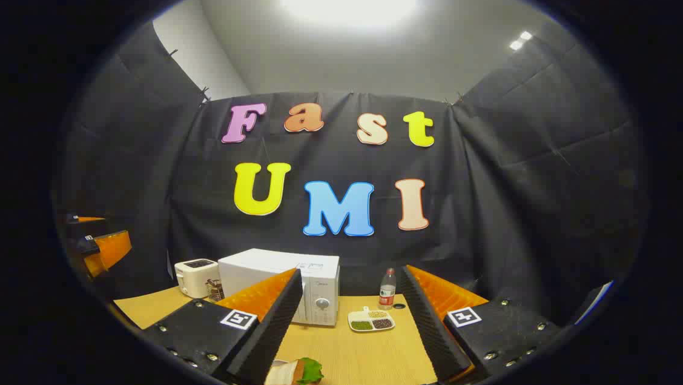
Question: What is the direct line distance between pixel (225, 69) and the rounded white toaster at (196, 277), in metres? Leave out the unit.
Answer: 2.628

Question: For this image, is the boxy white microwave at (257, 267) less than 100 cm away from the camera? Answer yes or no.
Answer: Yes.

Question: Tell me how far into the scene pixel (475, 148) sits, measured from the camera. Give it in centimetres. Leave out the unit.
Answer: 87.4

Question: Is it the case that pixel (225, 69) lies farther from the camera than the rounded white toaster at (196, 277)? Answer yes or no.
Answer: Yes.

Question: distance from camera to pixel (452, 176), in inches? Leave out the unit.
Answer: 37.1

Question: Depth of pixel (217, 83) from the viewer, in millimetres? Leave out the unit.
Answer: 1632

